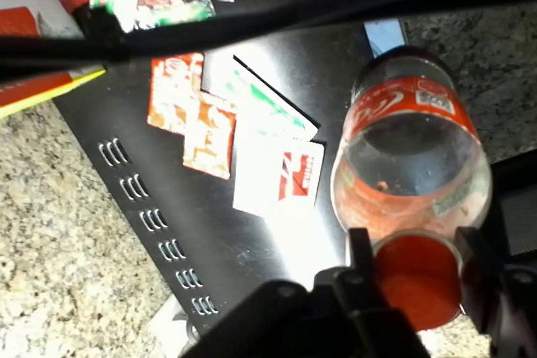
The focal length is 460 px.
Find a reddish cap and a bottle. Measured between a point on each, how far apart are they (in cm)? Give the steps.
Reddish cap: at (417, 266), depth ≈ 14.2 cm
Bottle: at (411, 171), depth ≈ 18.1 cm
Offset across the image ≈ 3.3 cm
Depth offset = 18.1 - 14.2 = 3.9 cm
Distance = sqrt(offset across the image^2 + depth offset^2) = sqrt(3.3^2 + 3.9^2) = 5.1 cm
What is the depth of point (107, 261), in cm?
58.1
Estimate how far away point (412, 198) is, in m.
0.178
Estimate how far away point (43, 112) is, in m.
0.531
